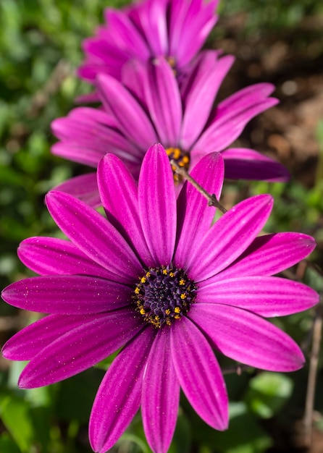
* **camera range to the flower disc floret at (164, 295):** 6.5 in.
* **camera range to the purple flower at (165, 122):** 7.4 in.
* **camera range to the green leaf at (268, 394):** 8.0 in.
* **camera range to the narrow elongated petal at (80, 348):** 5.8 in.
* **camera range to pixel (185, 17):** 8.6 in.
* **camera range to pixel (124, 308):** 6.5 in.
